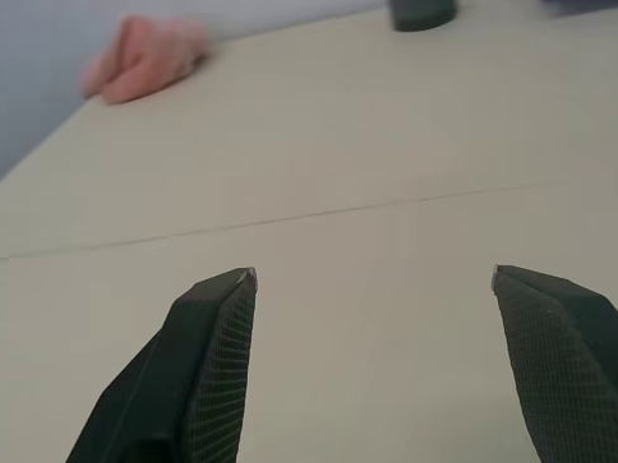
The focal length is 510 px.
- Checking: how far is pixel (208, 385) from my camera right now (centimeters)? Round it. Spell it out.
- Seven centimetres
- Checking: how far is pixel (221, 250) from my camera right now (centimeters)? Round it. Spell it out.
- Twenty-six centimetres
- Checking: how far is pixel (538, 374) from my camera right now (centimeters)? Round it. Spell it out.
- Eight centimetres
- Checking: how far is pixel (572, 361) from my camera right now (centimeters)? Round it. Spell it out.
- Seven centimetres
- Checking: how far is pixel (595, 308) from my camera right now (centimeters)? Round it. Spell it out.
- Seven centimetres
